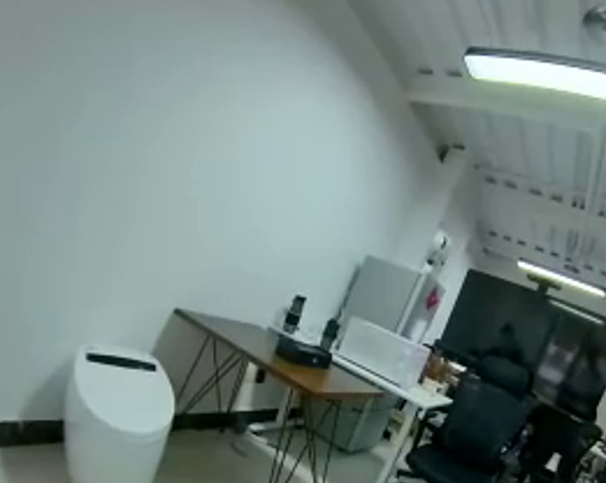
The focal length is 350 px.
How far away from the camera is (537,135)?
99.53 inches

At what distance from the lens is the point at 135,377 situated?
1.369 metres

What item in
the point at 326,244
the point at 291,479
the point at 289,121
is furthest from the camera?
the point at 326,244

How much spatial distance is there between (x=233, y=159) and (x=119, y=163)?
21.98 inches

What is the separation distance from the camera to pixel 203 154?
1.805 metres

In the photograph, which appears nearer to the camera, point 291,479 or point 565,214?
point 291,479

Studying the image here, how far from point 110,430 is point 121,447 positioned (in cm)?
7.1

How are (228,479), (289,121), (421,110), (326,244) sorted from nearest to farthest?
(228,479) → (289,121) → (326,244) → (421,110)

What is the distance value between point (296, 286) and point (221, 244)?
65.5 cm

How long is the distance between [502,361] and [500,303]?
0.487 m

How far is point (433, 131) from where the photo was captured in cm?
317.9

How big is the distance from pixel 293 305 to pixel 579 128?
2133 mm

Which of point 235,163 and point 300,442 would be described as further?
point 300,442

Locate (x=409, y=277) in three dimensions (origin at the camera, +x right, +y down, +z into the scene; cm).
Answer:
(74.9, 22.9, 246.7)

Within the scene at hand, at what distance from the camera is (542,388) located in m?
1.770

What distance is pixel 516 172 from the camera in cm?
317.2

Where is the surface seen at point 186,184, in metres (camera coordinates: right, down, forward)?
(-0.539, -0.279, 1.780)

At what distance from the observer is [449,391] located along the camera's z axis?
1.960 m

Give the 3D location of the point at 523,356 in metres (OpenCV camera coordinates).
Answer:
(1.440, 0.671, 1.932)

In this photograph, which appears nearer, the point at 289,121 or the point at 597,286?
the point at 289,121

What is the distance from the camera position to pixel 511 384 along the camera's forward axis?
1718 mm

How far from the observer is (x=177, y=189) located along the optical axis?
68.86 inches

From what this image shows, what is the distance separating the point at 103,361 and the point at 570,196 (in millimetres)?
3779
